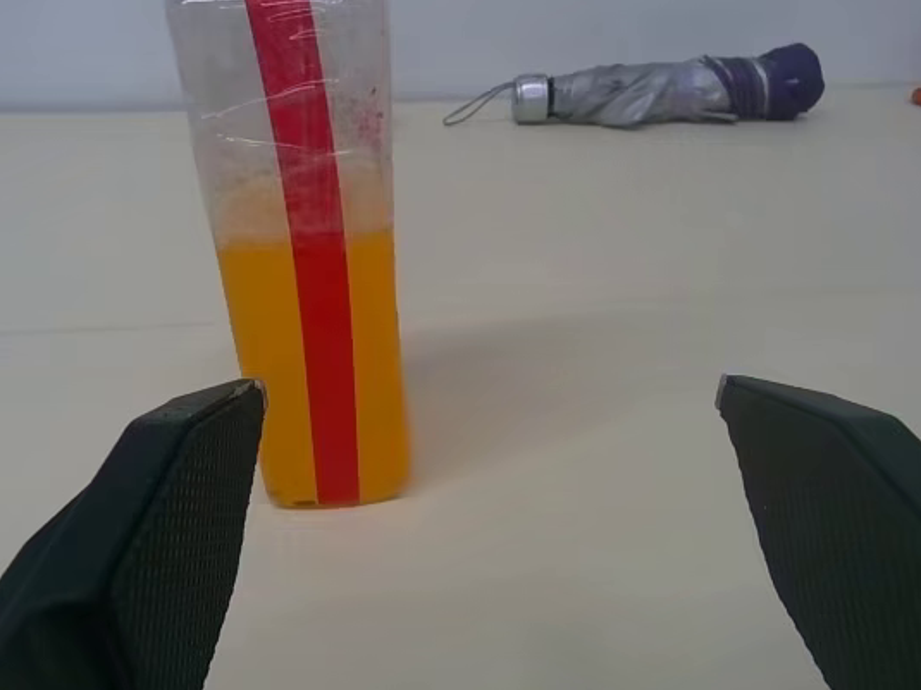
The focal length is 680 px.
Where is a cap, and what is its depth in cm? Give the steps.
Position in the image: (532, 88)
Edges: (531, 74), (531, 123)
Span in pixels = 123 − 74 = 49 px
Actual span ≈ 3.6 cm
Distance from the camera = focal length × actual span ÷ span in pixels = 680 × 3.6 ÷ 49 = 50.0 cm
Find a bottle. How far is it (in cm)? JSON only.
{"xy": [276, 16], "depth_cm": 13.7}
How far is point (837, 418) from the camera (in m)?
0.076
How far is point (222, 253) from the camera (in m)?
0.161
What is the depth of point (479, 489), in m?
0.200
